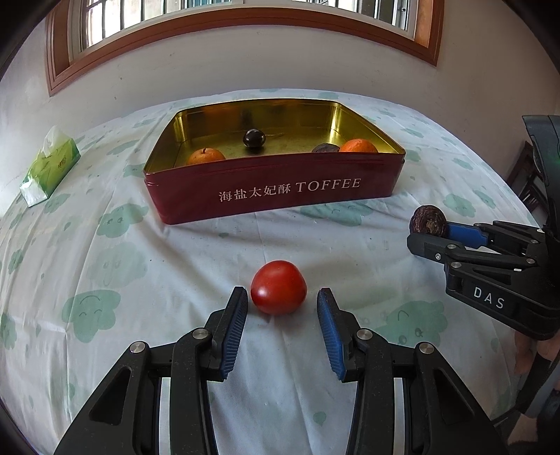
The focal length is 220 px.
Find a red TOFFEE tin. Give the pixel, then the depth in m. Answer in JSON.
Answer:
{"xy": [280, 189], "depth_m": 0.169}

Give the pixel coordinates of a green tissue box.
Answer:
(48, 168)

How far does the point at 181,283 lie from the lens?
0.132 m

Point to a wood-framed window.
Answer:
(244, 21)

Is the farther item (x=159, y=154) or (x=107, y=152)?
(x=107, y=152)

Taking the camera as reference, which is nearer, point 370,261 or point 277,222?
point 370,261

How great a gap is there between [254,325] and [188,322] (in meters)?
0.041

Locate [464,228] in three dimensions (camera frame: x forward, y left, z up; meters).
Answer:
(0.135, -0.158, 0.008)

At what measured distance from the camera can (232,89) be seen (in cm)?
55.9

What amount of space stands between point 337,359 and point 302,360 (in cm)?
4.3

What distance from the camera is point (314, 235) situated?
0.166 meters

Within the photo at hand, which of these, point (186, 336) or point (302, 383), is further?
point (302, 383)

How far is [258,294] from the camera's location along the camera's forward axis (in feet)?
0.364

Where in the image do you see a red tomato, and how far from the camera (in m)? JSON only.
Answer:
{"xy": [279, 286], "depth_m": 0.110}

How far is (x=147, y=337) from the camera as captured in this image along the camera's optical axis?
0.106 m

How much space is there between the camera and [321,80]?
0.575m

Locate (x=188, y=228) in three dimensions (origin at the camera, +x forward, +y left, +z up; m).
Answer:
(0.166, 0.076, 0.007)

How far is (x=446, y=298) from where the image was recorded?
12.9 centimetres

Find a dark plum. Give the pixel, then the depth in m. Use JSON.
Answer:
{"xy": [254, 138], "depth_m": 0.241}

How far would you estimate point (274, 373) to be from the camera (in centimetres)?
10.0

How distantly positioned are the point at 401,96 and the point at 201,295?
93.8 cm

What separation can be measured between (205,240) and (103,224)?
0.126 m
